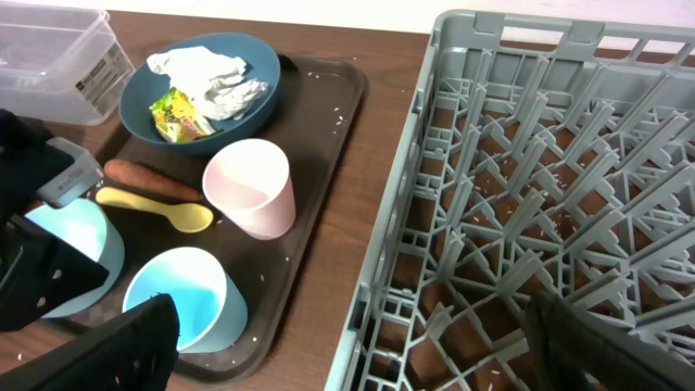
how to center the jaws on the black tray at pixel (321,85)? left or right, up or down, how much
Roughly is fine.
0.03 meters to the left and 0.01 meters up to line up with the black tray.
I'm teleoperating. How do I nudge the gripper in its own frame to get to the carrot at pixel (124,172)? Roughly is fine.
The TCP reaches the carrot at pixel (124,172) after a tool-frame translation of 0.25 meters to the left, 0.07 meters down and 0.30 meters forward.
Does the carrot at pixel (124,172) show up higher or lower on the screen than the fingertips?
In the image, the carrot at pixel (124,172) appears higher than the fingertips.
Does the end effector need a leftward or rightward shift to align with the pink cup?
I'm going with left.
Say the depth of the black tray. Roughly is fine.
Roughly 0.48 meters.
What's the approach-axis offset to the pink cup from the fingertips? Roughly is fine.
That'd be 0.25 meters.
